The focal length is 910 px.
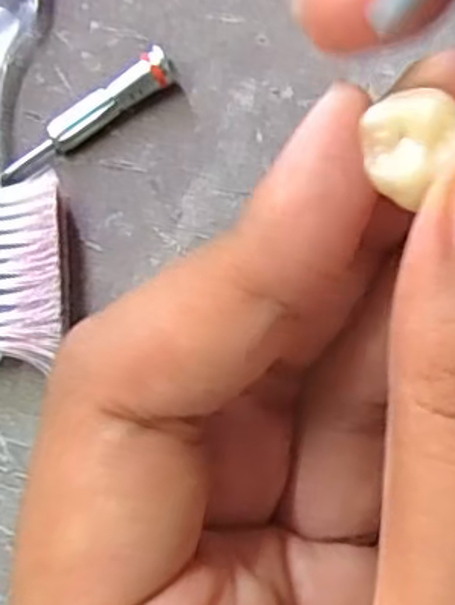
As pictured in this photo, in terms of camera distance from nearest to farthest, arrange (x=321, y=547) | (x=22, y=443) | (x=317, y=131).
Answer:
(x=317, y=131) → (x=321, y=547) → (x=22, y=443)

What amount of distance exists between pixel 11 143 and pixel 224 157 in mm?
46

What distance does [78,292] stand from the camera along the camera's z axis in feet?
0.602

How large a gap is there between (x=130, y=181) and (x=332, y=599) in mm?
107

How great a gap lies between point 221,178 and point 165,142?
15mm

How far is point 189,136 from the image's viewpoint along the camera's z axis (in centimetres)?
19.5

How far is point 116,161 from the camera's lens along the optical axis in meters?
0.193

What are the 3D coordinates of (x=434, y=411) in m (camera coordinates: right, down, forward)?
(0.019, 0.010, 0.085)

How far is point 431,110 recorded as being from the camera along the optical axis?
91 mm

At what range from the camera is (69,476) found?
91 millimetres

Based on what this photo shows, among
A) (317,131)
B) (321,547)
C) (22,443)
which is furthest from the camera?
(22,443)

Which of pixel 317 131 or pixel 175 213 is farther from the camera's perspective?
pixel 175 213

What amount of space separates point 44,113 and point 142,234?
0.118 ft

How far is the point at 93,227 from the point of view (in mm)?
188

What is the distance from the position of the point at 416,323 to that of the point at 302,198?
0.055 feet

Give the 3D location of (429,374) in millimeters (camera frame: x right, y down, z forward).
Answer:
(19, 7, 86)

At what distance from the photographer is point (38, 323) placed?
171mm

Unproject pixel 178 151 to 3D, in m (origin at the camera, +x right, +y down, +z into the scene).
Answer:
(-0.010, -0.032, 0.193)

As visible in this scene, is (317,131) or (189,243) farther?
(189,243)

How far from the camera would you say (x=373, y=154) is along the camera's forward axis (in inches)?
3.67

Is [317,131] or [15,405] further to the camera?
[15,405]

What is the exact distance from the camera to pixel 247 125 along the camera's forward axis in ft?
0.639
